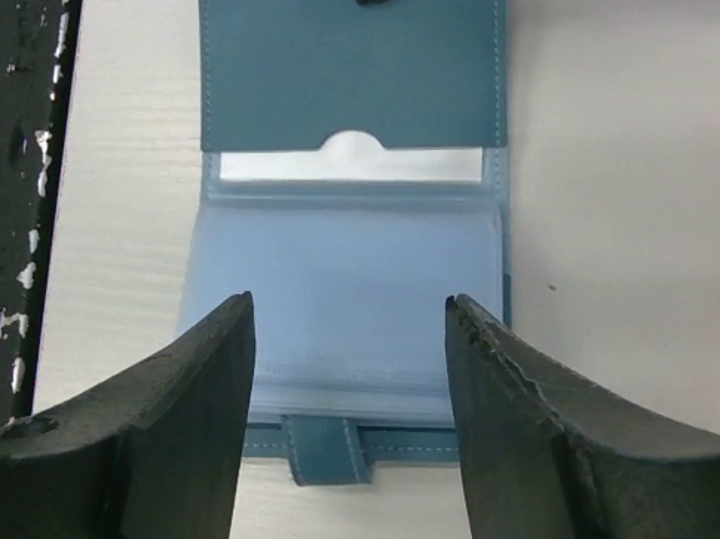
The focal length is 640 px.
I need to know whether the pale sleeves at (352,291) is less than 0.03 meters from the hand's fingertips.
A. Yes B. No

B

